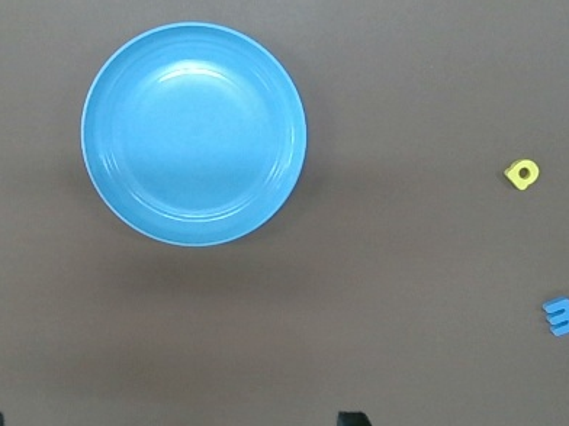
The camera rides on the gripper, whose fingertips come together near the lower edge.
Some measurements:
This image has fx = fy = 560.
Operator: How much further along its pointing direction must the tool tip go to reach the level of the blue plate at (195, 122)?
A) 21 cm
B) 35 cm
Robot: B
